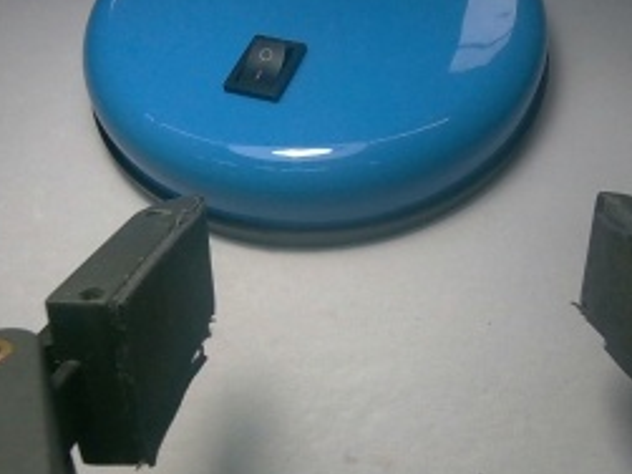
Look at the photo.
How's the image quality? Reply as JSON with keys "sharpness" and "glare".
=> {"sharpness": "slightly soft", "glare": "bright reflections on the glossy blue surface"}
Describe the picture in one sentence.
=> A glossy blue rounded base with a black rocker switch sits on a pale surface, with the gripper's two dark, worn jaws in the foreground.
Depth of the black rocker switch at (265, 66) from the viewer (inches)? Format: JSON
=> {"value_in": 5.7}
